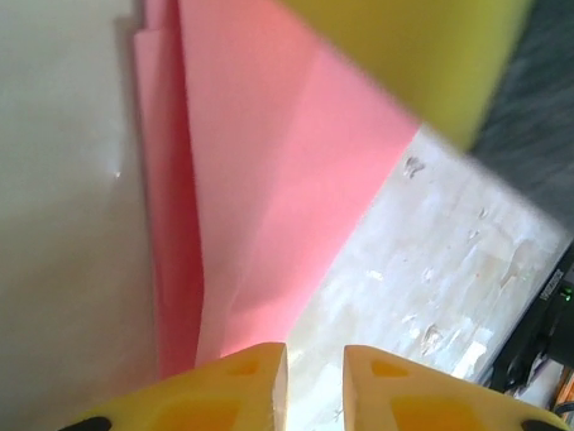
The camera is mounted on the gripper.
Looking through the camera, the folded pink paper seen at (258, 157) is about 9 centimeters away.
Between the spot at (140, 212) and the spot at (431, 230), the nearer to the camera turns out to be the spot at (140, 212).
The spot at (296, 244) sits 11 centimeters from the camera.
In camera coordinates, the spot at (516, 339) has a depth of 36 centimeters.
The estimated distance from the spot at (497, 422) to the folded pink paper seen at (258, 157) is 6 centimeters.
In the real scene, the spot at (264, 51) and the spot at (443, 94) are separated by 5 centimeters, point to point.
